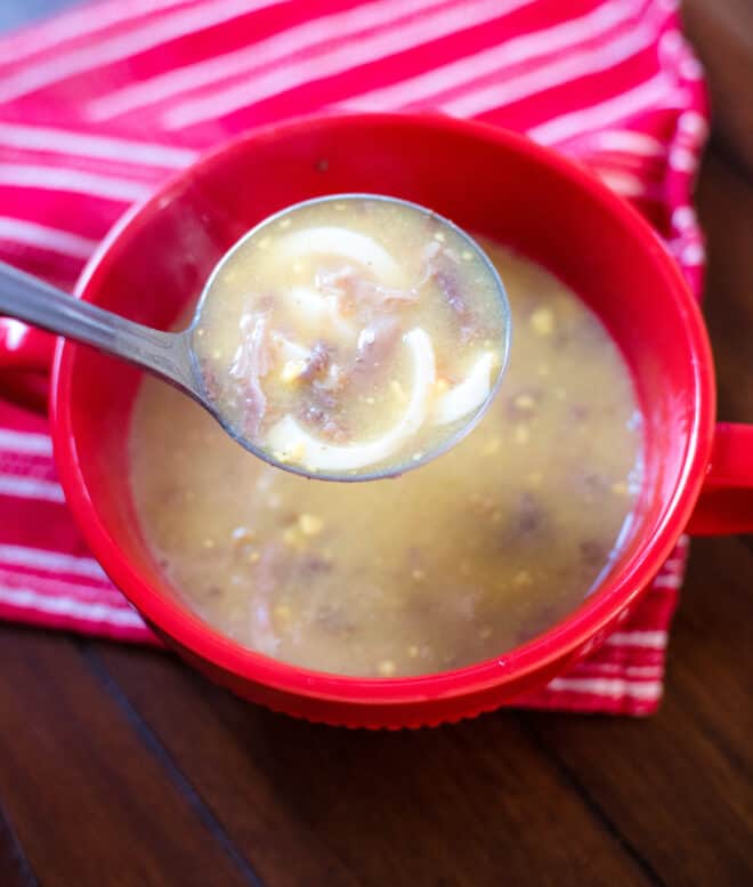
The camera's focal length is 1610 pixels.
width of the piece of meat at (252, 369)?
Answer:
I'd put it at 0.3 in.
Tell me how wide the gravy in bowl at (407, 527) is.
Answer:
Roughly 3.7 in.
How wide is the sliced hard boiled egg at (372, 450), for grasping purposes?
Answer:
0.7 in or so.
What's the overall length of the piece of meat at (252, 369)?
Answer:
Roughly 0.9 in at its longest.
